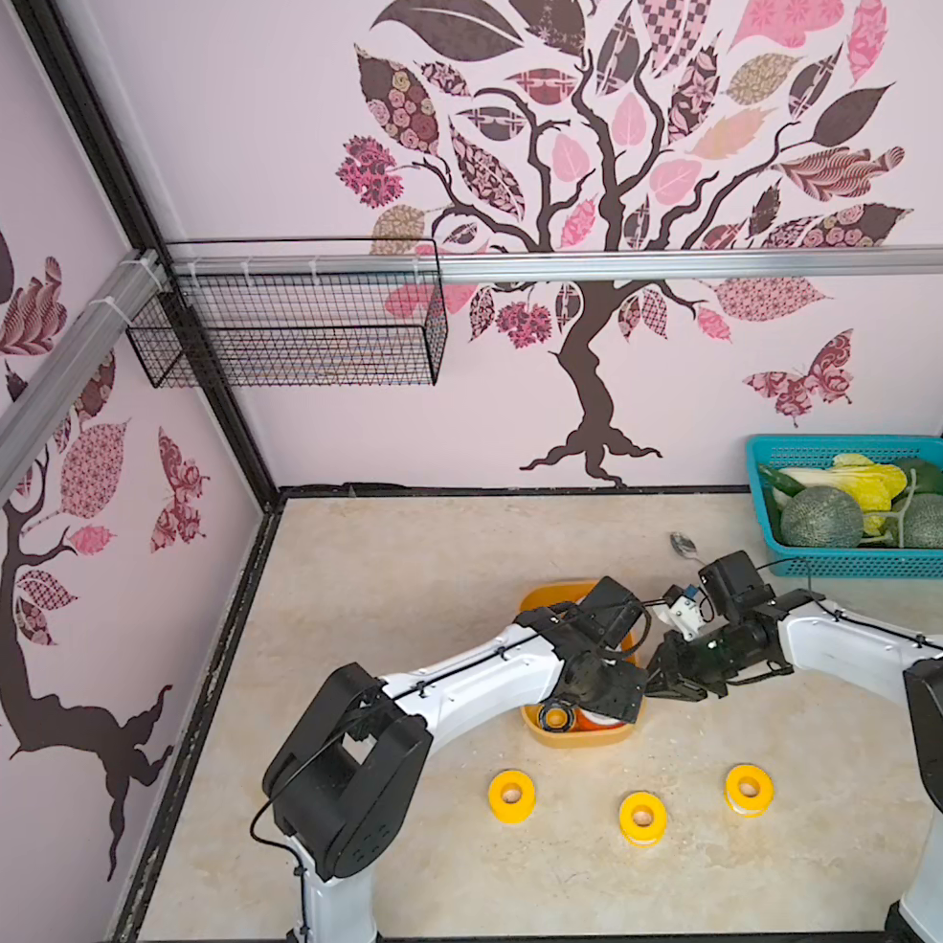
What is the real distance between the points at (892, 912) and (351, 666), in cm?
56.9
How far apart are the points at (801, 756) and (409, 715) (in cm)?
62.5
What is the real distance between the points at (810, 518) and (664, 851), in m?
0.514
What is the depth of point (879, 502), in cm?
110.1
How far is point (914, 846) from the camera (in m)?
0.843
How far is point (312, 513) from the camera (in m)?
1.220
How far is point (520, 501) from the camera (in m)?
1.223
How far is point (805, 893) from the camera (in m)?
0.820
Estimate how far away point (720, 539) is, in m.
1.167
